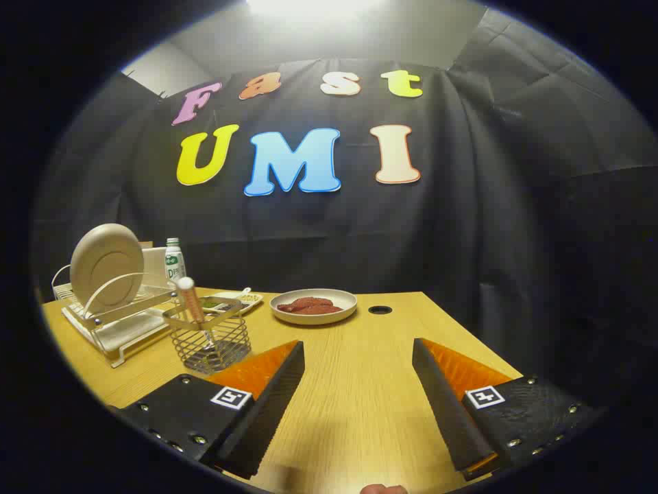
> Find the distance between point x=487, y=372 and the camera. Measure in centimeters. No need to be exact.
Somewhere near 8cm.
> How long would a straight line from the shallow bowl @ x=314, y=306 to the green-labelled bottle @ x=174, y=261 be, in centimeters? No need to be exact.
Estimated: 40cm.
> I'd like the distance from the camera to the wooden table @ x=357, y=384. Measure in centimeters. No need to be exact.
It's roughly 21cm from the lens.
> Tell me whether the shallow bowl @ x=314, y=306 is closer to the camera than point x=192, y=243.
Yes
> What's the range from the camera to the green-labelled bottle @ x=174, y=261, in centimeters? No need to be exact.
50cm.
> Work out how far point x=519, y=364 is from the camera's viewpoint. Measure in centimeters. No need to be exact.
It's 42cm away.
